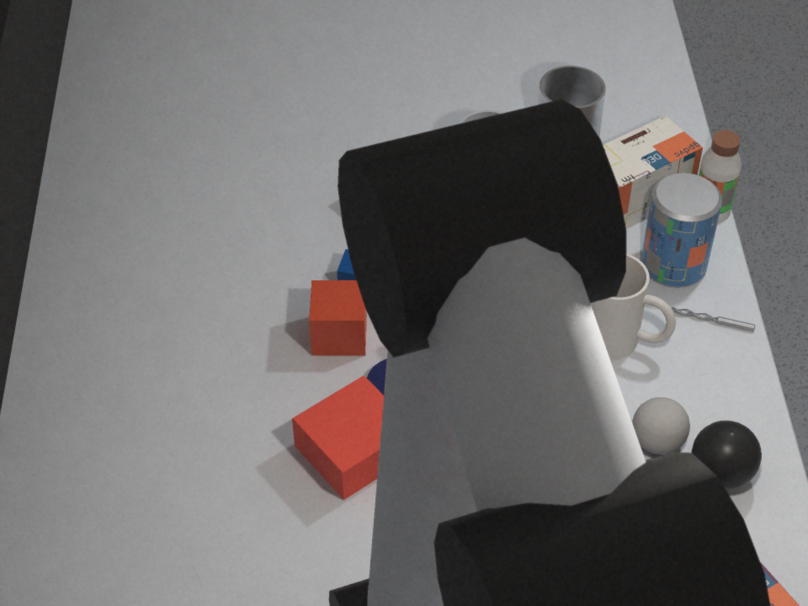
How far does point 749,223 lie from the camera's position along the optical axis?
108.72 inches

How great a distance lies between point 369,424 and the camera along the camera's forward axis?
55.88 inches

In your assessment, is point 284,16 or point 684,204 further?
point 284,16

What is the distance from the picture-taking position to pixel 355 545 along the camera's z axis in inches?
54.41

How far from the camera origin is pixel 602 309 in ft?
4.849

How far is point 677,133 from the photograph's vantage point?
1657 mm

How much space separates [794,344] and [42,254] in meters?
1.439

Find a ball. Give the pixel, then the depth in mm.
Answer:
(729, 452), 1378 mm

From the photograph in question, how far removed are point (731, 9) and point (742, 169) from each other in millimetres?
520

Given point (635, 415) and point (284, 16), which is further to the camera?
point (284, 16)

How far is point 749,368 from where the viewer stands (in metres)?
1.526

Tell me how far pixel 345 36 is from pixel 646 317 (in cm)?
59.7

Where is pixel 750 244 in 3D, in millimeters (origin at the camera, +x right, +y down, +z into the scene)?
(651, -110, 2724)

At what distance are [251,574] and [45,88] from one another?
718 mm

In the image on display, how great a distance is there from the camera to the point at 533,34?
1902 millimetres

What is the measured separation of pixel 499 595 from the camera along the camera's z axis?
1.903ft

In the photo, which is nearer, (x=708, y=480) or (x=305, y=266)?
(x=708, y=480)

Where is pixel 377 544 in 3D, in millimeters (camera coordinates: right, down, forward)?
(-19, 170, 1019)
